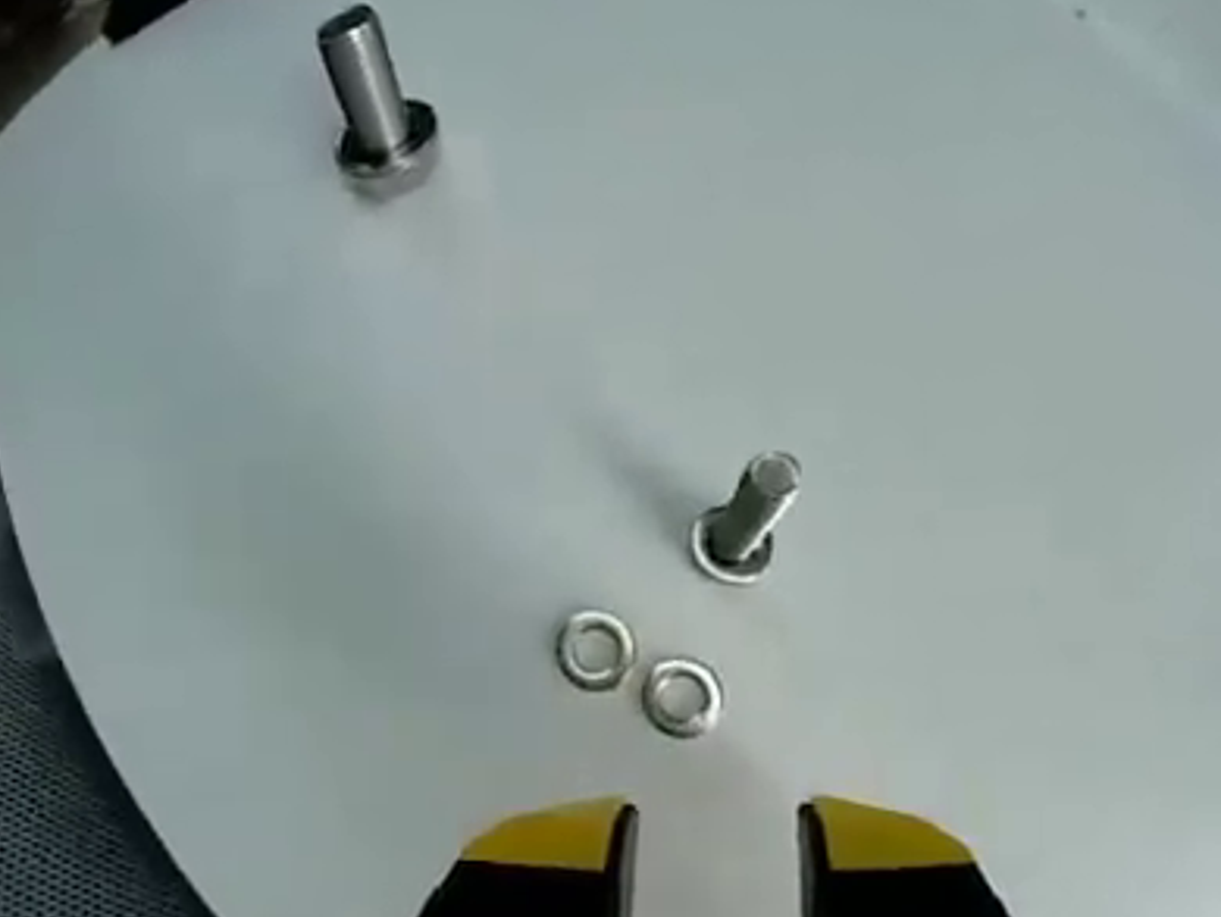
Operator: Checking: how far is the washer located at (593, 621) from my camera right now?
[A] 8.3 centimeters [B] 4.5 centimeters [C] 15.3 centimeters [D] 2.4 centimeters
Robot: [C]
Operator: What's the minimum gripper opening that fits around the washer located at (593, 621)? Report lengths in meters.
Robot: 0.018 meters
